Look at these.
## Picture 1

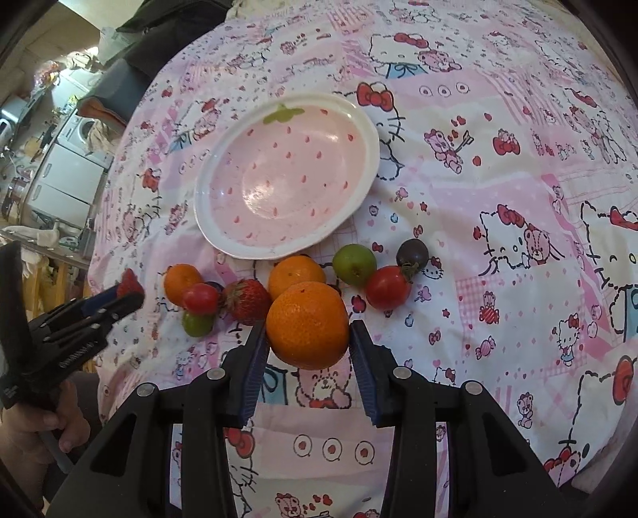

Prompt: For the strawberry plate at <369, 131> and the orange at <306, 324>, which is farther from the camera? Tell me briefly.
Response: My answer is the strawberry plate.

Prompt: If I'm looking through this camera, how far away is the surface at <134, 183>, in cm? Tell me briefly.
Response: Roughly 30.9 centimetres.

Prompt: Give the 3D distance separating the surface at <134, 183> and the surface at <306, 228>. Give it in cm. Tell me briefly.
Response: It comes to 31.5 centimetres.

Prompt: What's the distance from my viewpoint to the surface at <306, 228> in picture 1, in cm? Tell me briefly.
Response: It's about 21.0 centimetres away.

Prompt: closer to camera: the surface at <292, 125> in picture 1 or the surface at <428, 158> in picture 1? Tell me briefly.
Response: I'd say the surface at <428, 158> in picture 1.

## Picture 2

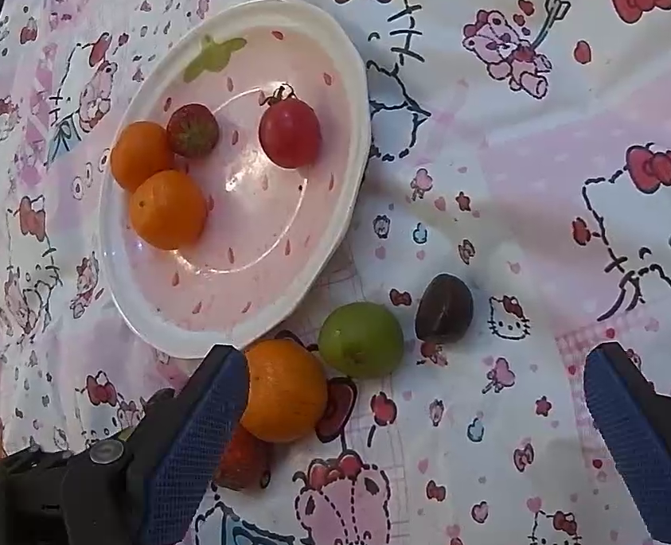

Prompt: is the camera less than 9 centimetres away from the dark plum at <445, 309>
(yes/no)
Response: no

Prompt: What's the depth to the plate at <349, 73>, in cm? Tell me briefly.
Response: The camera is 21.2 centimetres from the plate at <349, 73>.

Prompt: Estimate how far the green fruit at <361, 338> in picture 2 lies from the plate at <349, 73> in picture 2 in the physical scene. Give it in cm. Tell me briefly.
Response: Roughly 11.9 centimetres.

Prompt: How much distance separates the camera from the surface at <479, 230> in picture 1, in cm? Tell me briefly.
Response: Estimated at 14.3 centimetres.

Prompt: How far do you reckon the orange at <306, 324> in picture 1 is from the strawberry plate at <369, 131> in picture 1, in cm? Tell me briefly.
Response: approx 18.1 centimetres

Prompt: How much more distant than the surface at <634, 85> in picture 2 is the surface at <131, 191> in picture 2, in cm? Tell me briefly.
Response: Roughly 13.0 centimetres.

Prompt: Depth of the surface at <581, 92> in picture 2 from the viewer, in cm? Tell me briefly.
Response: Around 16.3 centimetres.

